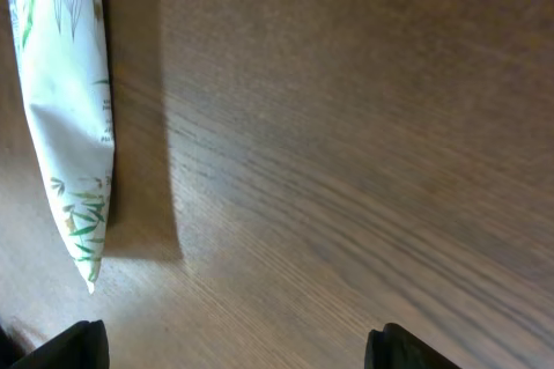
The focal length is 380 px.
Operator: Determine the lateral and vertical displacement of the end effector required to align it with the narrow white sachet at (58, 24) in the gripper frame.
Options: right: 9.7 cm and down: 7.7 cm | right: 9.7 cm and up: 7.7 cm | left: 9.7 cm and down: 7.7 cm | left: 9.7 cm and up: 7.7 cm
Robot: left: 9.7 cm and up: 7.7 cm
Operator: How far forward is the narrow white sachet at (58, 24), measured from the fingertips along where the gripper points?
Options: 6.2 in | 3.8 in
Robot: 6.2 in
